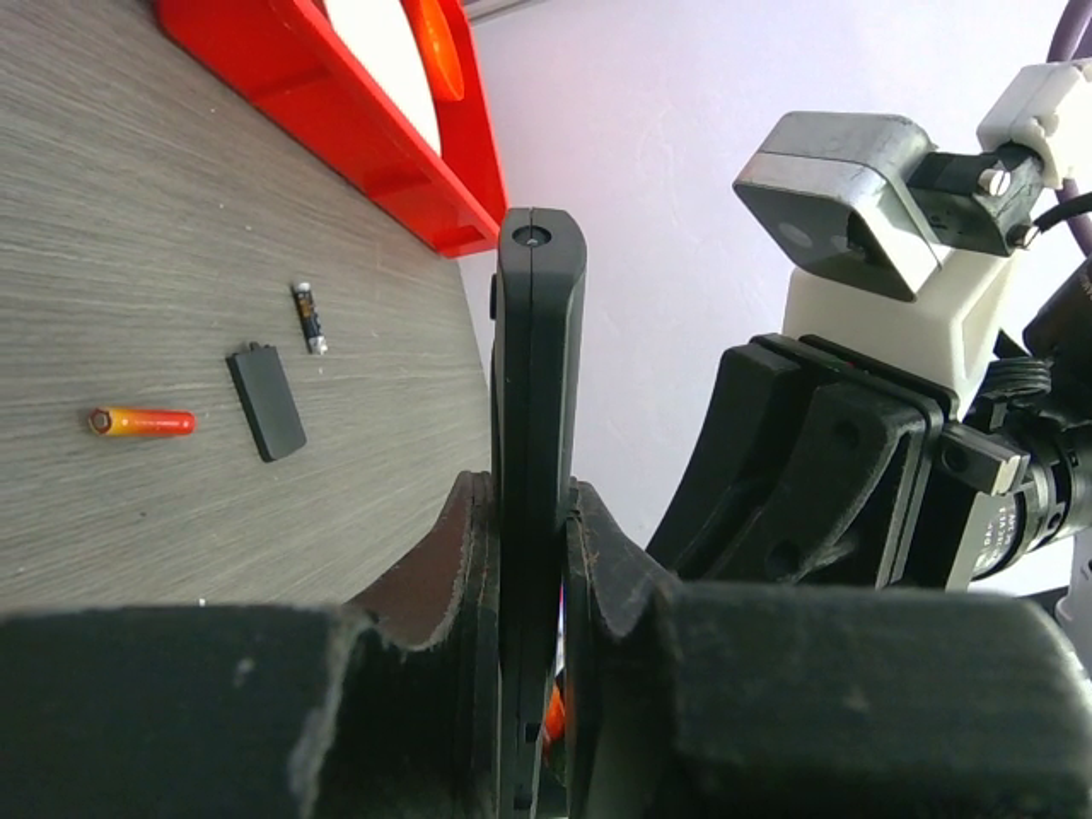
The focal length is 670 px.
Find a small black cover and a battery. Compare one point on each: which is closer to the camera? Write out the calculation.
Small black cover: pixel (260, 379), depth ≈ 33.8 cm
Battery: pixel (111, 422), depth ≈ 23.6 cm
Comparison: 23.6 < 33.8
Closer: battery
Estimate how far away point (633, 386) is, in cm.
78.2
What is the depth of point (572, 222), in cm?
10.7
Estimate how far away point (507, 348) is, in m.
0.096
